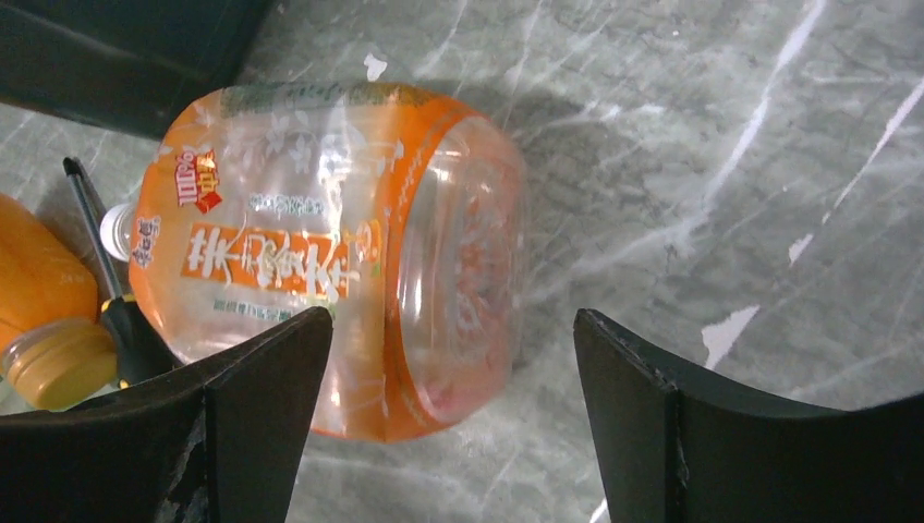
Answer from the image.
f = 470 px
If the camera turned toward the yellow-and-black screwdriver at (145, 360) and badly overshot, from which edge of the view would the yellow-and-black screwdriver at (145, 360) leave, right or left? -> Right
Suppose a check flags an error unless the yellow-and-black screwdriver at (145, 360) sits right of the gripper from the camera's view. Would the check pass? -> No
